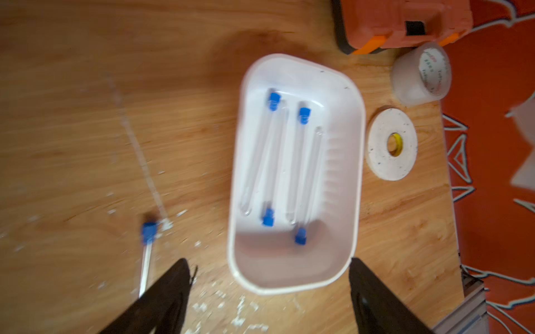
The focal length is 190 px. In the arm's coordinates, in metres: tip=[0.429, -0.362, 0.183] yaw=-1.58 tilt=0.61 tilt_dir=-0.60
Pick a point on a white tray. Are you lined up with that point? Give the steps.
White tray: pixel (274, 266)
Where the gripper would land, going straight down: (234, 218)
Gap right in the image ≈ 0.060 m
Gap up in the image ≈ -0.073 m
Image right, in the arm's axes = (cos(yaw), sin(yaw)) = (cos(-1.58), sin(-1.58)) = (-0.009, -1.000)
Image up, in the arm's axes = (-sin(yaw), cos(yaw)) = (1.000, -0.009)
Move = gap right × image right + gap up × image up = 0.060 × (-0.009, -1.000) + (-0.073) × (1.000, -0.009) = (-0.074, -0.059) m
Target = tip + move = (0.429, -0.362) + (-0.074, -0.059) = (0.355, -0.421) m
Length of the move = √((-0.074)² + (-0.059)²) = 0.095 m
Lined up (within 0.02 m)? 0.095 ≥ 0.02, so no
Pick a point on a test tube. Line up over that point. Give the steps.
Test tube: pixel (272, 105)
Where the gripper would land, going straight down: (234, 218)
Gap right in the image ≈ 0.061 m
Gap up in the image ≈ 0.130 m
Image right, in the arm's axes = (cos(yaw), sin(yaw)) = (cos(-1.58), sin(-1.58)) = (-0.009, -1.000)
Image up, in the arm's axes = (-sin(yaw), cos(yaw)) = (1.000, -0.009)
Move = gap right × image right + gap up × image up = 0.061 × (-0.009, -1.000) + 0.130 × (1.000, -0.009) = (0.129, -0.062) m
Target = tip + move = (0.429, -0.362) + (0.129, -0.062) = (0.558, -0.424) m
Length of the move = √(0.129² + (-0.062)²) = 0.143 m
Lined up to begin with (within 0.02 m)? 0.143 ≥ 0.02, so no
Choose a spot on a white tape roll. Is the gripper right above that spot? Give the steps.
White tape roll: pixel (391, 167)
Where the gripper would land, going straight down: (234, 218)
Gap right in the image ≈ 0.290 m
Gap up in the image ≈ 0.047 m
Image right, in the arm's axes = (cos(yaw), sin(yaw)) = (cos(-1.58), sin(-1.58)) = (-0.009, -1.000)
Image up, in the arm's axes = (-sin(yaw), cos(yaw)) = (1.000, -0.009)
Move = gap right × image right + gap up × image up = 0.290 × (-0.009, -1.000) + 0.047 × (1.000, -0.009) = (0.044, -0.290) m
Target = tip + move = (0.429, -0.362) + (0.044, -0.290) = (0.473, -0.652) m
Length of the move = √(0.044² + (-0.290)²) = 0.293 m
Lined up (within 0.02 m)? 0.293 ≥ 0.02, so no
